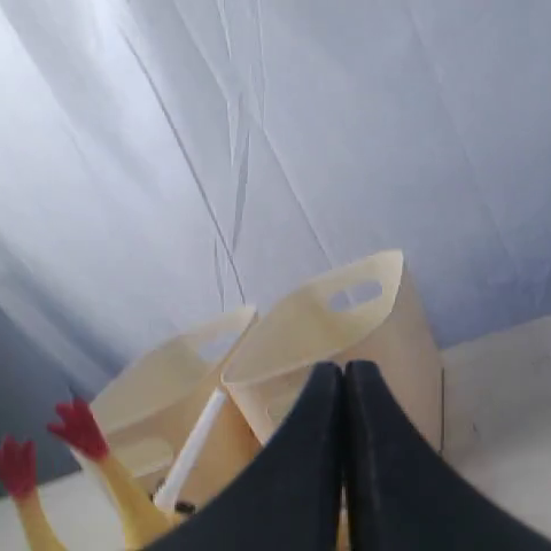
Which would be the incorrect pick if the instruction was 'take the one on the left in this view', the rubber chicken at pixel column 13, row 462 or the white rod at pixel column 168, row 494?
the white rod

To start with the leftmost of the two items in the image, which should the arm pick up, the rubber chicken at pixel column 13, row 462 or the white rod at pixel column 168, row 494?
the rubber chicken

